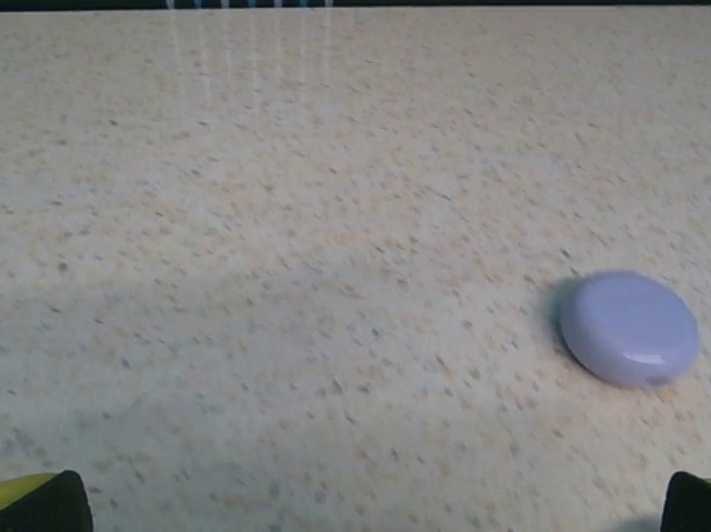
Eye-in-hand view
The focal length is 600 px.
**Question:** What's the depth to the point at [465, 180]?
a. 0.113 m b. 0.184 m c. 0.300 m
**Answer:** c. 0.300 m

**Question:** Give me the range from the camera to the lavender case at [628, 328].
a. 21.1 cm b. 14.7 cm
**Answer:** a. 21.1 cm

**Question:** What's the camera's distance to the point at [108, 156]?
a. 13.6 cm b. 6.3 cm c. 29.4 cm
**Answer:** c. 29.4 cm

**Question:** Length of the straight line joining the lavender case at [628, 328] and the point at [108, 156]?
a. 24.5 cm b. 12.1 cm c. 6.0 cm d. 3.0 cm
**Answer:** a. 24.5 cm

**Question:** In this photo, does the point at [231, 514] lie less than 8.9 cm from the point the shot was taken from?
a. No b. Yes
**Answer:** a. No

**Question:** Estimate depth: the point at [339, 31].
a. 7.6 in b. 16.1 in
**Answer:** b. 16.1 in

